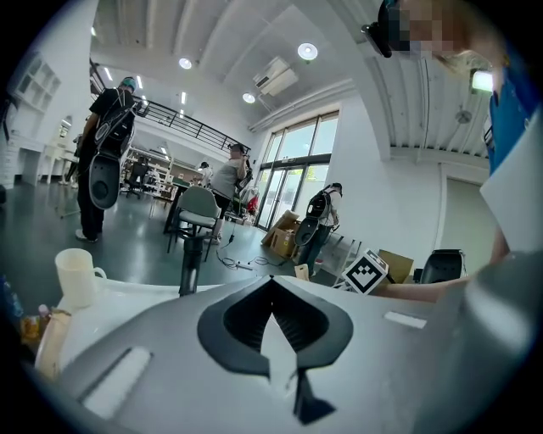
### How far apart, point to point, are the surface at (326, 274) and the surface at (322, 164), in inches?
113.6

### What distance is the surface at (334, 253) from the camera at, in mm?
2153

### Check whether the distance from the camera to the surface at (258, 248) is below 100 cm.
No.

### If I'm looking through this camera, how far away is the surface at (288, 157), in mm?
4523

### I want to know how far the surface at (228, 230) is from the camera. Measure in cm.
308.5

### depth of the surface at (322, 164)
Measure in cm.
340.7

